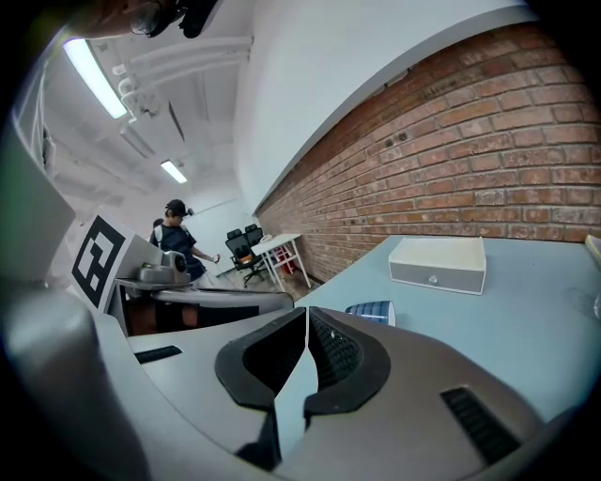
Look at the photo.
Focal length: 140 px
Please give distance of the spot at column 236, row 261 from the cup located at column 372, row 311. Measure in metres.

2.923

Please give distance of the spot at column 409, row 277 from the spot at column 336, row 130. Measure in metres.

0.818

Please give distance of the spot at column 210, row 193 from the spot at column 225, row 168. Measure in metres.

0.836

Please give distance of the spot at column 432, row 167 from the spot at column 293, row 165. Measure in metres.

1.001

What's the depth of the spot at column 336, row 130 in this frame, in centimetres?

68.7

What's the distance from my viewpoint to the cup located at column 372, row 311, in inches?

9.0

